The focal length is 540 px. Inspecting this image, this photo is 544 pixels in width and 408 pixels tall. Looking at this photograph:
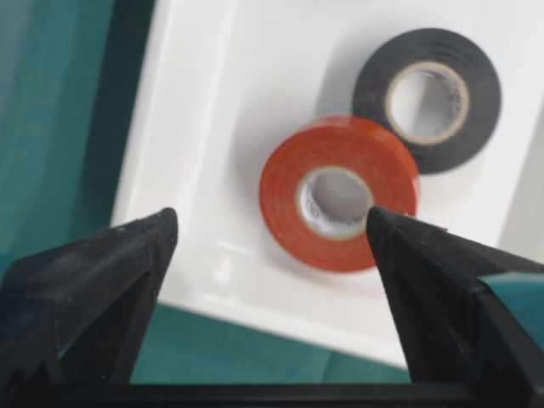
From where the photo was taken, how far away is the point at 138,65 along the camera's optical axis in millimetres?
275

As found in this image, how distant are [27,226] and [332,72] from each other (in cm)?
18.1

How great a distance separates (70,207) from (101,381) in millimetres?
184

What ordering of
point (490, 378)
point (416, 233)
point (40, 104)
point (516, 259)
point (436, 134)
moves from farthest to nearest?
point (40, 104), point (436, 134), point (416, 233), point (516, 259), point (490, 378)

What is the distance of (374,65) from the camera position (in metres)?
0.246

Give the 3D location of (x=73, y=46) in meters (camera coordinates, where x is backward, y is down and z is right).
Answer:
(-0.276, -0.079, -0.098)

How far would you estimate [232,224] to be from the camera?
0.925ft

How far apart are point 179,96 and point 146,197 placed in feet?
0.164

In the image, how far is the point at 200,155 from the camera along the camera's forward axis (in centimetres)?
27.8

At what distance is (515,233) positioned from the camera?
0.892 feet

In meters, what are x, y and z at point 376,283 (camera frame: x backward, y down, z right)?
(-0.282, 0.043, 0.058)

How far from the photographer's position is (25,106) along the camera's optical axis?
0.926 feet

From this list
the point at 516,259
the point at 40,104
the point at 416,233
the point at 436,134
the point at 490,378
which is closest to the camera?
the point at 490,378

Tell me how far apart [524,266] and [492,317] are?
0.077ft

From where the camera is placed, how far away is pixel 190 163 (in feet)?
0.908

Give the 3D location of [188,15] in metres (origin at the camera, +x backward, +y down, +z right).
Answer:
(-0.243, -0.083, -0.034)

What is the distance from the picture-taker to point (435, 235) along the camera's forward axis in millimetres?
130

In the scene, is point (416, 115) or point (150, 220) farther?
point (416, 115)

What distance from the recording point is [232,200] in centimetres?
28.1

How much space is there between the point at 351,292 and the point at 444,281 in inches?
6.89

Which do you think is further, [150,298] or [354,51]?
[354,51]

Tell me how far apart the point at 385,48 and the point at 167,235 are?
0.144 metres

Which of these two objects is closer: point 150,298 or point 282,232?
point 150,298
